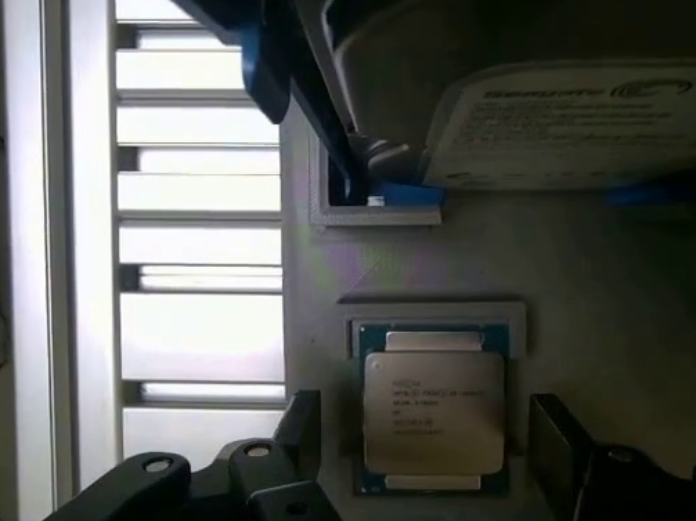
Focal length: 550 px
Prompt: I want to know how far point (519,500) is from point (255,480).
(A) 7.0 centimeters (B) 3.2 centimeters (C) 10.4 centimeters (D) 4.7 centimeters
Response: (C)

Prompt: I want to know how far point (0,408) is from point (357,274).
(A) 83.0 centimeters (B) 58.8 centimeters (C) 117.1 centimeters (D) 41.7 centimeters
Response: (C)

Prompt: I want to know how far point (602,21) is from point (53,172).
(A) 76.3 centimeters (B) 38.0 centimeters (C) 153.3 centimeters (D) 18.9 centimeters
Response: (D)

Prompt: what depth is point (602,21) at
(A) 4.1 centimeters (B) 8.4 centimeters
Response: (A)

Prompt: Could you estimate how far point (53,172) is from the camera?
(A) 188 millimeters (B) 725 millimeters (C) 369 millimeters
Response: (A)

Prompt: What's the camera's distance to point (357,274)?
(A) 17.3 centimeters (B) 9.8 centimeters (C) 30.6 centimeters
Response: (A)

